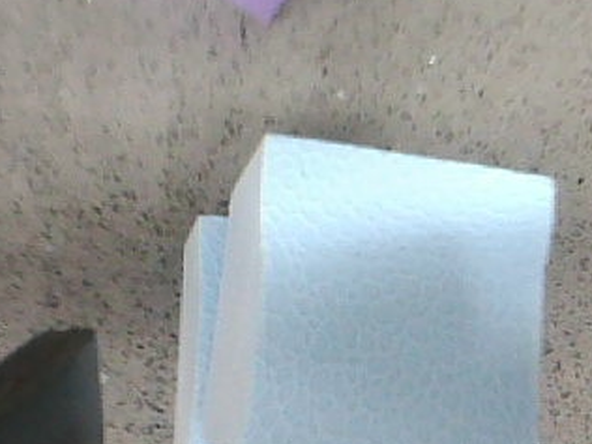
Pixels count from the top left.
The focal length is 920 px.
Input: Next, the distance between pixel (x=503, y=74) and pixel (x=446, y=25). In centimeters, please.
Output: approximately 2.6 centimeters
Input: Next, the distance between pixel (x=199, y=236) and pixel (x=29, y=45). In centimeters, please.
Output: approximately 10.2 centimeters
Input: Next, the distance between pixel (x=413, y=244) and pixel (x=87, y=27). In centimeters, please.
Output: approximately 16.3 centimeters
